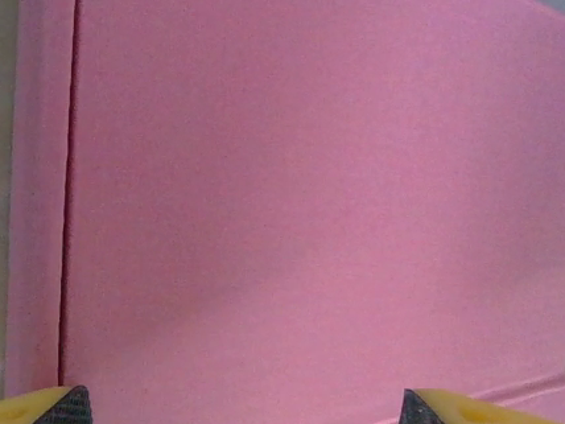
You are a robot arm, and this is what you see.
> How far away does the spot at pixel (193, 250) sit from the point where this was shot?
approximately 12.6 cm
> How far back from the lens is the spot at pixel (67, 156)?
approximately 10.6 cm
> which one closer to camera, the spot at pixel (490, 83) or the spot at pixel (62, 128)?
the spot at pixel (62, 128)
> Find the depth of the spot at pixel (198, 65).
approximately 12.3 cm
